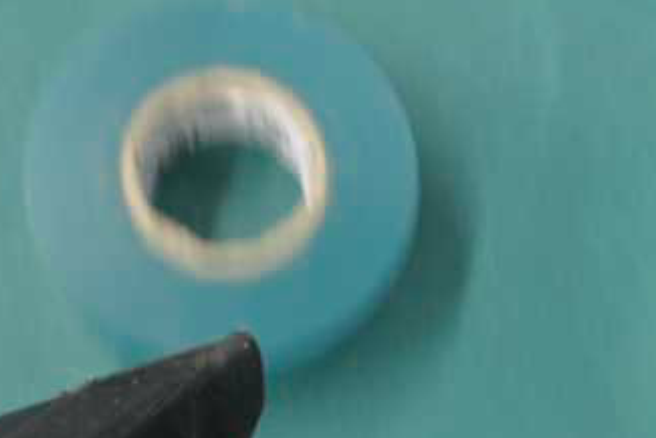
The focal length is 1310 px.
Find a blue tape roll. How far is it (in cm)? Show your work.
Location: (313, 281)
Endpoints: (27, 174), (416, 197)
Span in the image = sqrt((416 - 27)^2 + (197 - 174)^2) = 390 px
Physical span: about 7.1 cm
Distance from the camera = focal length * physical span / span in the image = 1310 * 7.1 / 390 = 23.8 cm
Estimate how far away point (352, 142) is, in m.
0.25
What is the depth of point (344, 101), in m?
0.25
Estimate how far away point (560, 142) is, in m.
0.28
